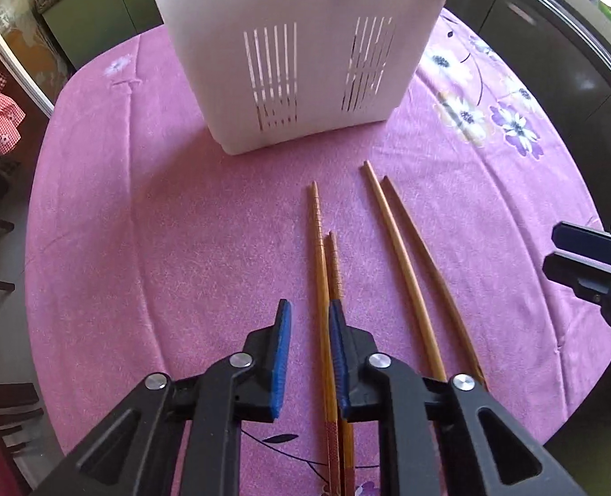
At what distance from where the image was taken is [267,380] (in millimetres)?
73

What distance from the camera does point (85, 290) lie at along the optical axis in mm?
151

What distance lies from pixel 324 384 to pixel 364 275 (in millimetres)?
68

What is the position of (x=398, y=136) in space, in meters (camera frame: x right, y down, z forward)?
(0.070, -0.084, 0.186)

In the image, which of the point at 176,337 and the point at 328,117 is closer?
the point at 176,337

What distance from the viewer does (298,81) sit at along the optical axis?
5.01 inches

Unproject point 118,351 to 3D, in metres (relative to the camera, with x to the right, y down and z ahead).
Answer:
(-0.124, 0.069, 0.142)

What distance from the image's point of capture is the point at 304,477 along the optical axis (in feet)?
0.409

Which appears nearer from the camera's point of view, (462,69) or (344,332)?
(344,332)

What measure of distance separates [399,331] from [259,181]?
12.8 centimetres

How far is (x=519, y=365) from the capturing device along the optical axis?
0.141 m

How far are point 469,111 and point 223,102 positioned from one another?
0.214 m

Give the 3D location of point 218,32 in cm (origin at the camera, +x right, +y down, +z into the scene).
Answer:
(-3.6, -8.8, 8.3)

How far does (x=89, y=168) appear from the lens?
0.178 meters

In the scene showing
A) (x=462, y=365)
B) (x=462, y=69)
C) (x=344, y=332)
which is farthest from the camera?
(x=462, y=69)

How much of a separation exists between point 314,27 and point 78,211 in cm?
21.7

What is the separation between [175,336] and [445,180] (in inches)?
8.26

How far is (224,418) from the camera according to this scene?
0.182 feet

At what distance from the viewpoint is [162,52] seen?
8.65 inches

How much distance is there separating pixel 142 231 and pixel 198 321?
0.074m

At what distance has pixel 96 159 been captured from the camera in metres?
0.181

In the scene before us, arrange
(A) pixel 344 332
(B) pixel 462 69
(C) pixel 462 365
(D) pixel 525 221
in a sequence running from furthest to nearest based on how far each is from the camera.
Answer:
(B) pixel 462 69, (D) pixel 525 221, (C) pixel 462 365, (A) pixel 344 332
